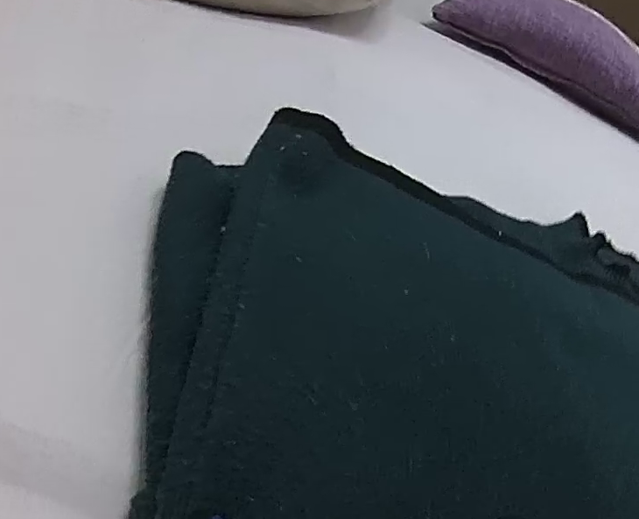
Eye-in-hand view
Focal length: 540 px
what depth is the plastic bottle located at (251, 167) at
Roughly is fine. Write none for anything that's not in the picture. none
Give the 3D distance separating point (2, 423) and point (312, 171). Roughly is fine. Point (2, 423) and point (312, 171) sit about 151 mm from each other.
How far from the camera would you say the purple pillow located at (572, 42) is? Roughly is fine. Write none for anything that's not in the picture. The range from the camera to the purple pillow located at (572, 42) is 663 mm.
